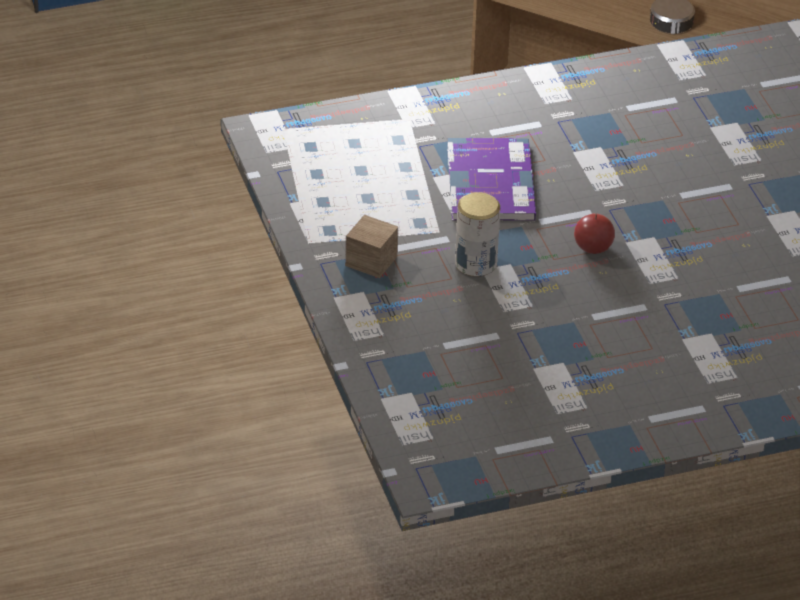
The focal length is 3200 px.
Q: The cube located at [371, 246] and pixel [171, 346]: which is further from the camera?
A: pixel [171, 346]
Q: Pixel [381, 181] and pixel [285, 296]: which is further from the camera?
A: pixel [285, 296]
Q: Camera distance of pixel [700, 85]? Roughly is fine.
A: 5.4m
Q: Find the distance between the book located at [493, 174] and the camera. Roughly is fine.
A: 5.2m
Q: How far away from the viewer does the can located at [477, 234] sit? Roughly is fine.
A: 4.9m
Q: So how far is the cube located at [371, 246] from pixel [700, 85]? Roughly is fine.
A: 0.8m
Q: What's the z-distance of pixel [131, 493] from the camera? Roughly is fine.
A: 5.6m
